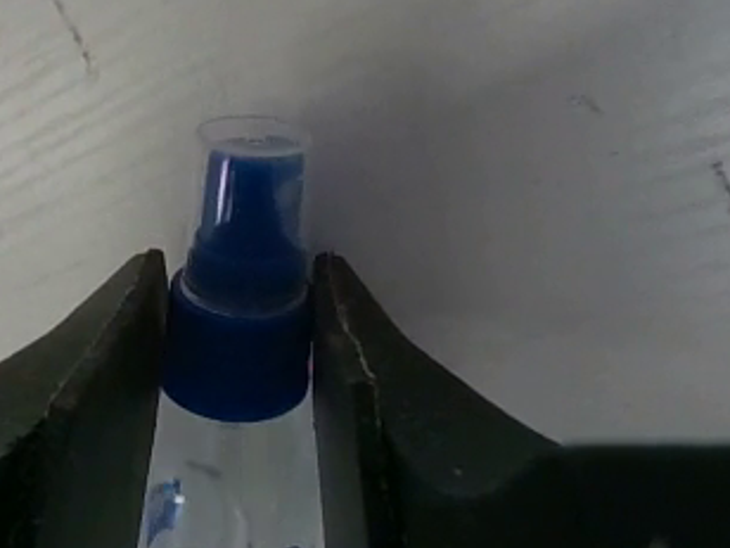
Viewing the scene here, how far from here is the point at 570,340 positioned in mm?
145

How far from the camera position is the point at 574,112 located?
131mm

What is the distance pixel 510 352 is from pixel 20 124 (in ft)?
0.298

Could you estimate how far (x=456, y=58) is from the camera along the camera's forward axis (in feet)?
0.433

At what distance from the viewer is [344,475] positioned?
0.097 m

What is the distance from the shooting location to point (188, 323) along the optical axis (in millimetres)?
129

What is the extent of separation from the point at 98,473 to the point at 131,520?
2.6 centimetres

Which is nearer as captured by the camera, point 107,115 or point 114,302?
point 114,302

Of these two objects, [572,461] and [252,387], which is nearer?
[572,461]

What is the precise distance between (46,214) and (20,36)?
0.032m

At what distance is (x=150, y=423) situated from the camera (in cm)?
13.5

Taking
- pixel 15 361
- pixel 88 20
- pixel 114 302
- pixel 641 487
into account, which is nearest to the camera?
pixel 641 487

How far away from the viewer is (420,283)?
14.8 cm

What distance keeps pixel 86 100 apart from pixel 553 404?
0.295 ft

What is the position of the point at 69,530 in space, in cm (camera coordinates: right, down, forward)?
(-2.7, 2.3, 8.4)

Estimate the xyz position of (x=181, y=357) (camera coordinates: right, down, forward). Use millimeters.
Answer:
(-26, 12, 132)

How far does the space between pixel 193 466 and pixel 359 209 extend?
0.151ft

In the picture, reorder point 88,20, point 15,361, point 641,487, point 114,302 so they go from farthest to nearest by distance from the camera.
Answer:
point 88,20, point 114,302, point 15,361, point 641,487

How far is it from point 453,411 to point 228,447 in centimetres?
5.8

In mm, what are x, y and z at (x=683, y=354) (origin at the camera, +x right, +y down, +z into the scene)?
(46, 11, 141)

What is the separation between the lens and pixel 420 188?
0.141 metres

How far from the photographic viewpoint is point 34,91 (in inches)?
5.99

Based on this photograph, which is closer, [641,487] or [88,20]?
[641,487]
